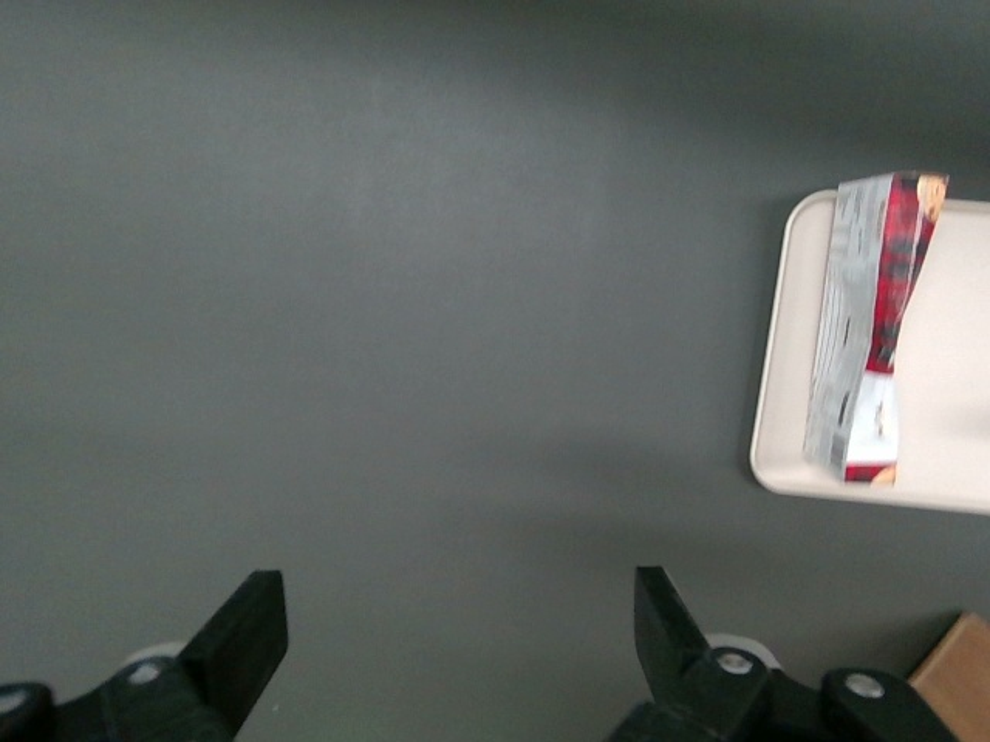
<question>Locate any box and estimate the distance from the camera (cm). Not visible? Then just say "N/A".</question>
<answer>(867, 325), 47 cm</answer>
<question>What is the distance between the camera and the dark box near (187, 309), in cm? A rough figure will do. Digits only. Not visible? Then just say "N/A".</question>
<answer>N/A</answer>
